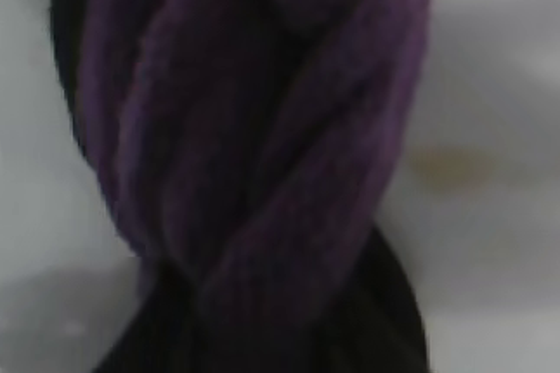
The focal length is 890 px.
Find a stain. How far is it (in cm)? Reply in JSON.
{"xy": [449, 169], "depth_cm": 12.7}
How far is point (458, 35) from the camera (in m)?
0.124
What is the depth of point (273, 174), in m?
0.103
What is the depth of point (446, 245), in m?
0.129
